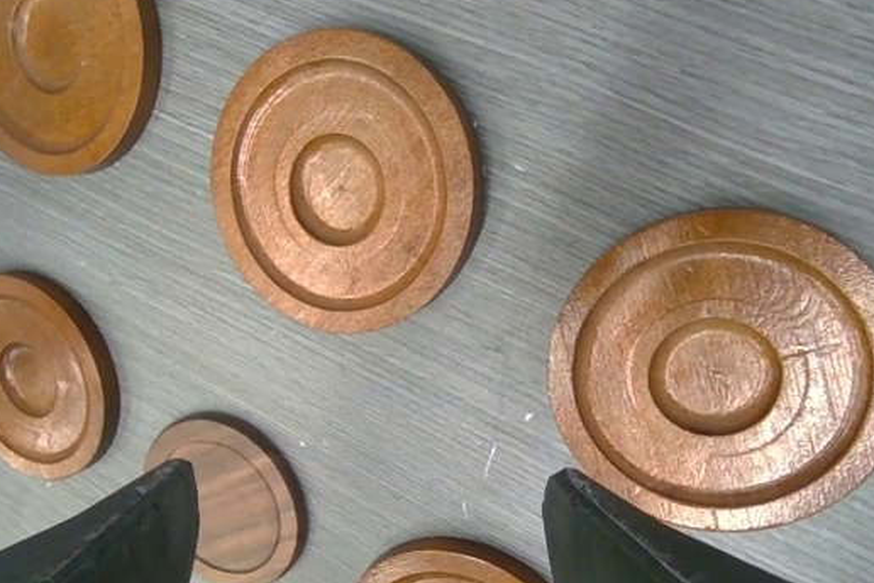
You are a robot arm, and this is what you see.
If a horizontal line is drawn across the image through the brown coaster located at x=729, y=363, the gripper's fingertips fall below it.
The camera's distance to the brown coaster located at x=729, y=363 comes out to 239 mm.
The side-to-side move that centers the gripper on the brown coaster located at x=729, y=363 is 116 mm to the right.
